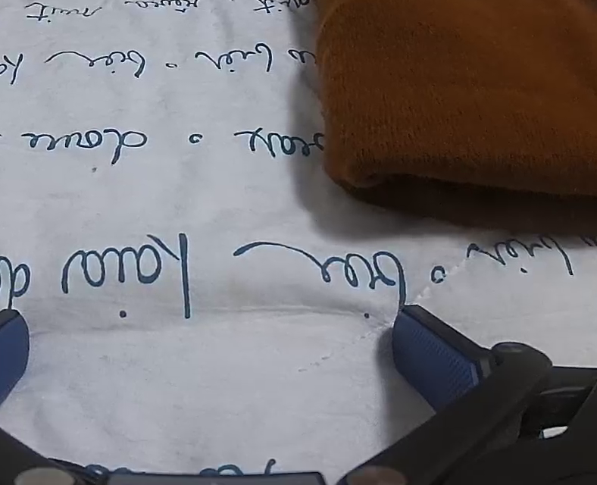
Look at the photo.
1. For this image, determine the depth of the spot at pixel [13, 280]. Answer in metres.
about 0.153 metres
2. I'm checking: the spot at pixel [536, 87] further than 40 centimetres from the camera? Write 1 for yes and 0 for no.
0
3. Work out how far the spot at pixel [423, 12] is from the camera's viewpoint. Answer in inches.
about 8.2 inches
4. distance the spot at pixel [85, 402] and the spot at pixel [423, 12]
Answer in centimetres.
about 18.2 centimetres
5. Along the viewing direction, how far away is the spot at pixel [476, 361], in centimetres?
about 10.4 centimetres
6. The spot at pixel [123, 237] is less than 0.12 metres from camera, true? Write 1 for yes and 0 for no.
0
